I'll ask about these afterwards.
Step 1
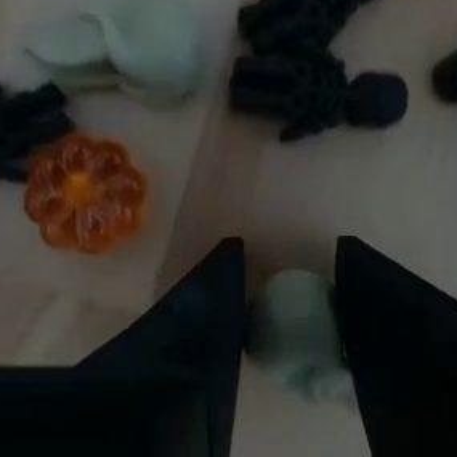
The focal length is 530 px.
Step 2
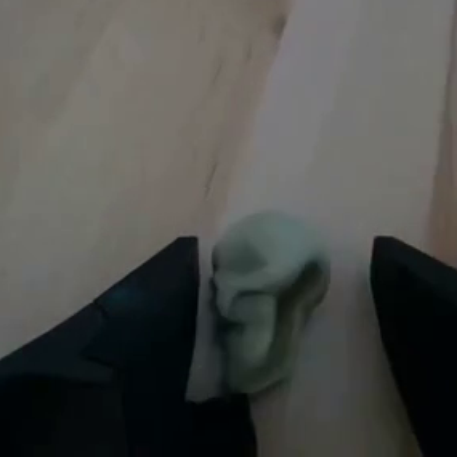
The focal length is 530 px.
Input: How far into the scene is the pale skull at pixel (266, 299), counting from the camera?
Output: In this image, the depth of the pale skull at pixel (266, 299) is roughly 9.7 cm.
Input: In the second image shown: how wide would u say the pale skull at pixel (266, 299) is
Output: To fit around the pale skull at pixel (266, 299), the fingers should spread 2.0 cm.
